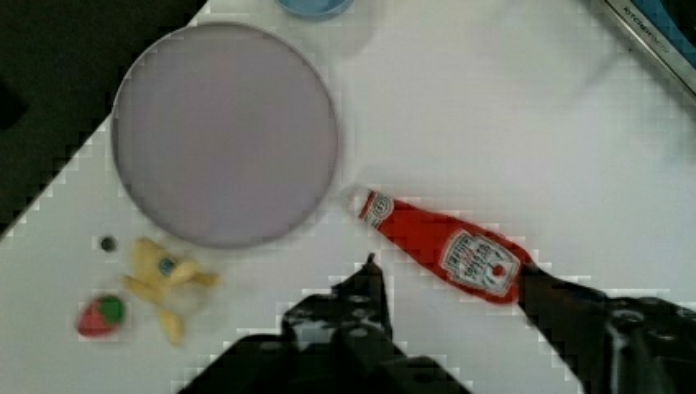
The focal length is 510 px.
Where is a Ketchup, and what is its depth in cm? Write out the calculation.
Location: (462, 251)
Edge pixels: (426, 266), (447, 216)
Size in the image = sqrt((447 - 426)**2 + (266 - 216)**2) = 54 px
Actual size ~ 5.8 cm
Depth = focal length * actual size / size in the image = 510 * 5.8 / 54 = 54.8 cm
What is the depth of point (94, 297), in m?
0.553
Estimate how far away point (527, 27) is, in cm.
58.2
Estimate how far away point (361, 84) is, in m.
0.575
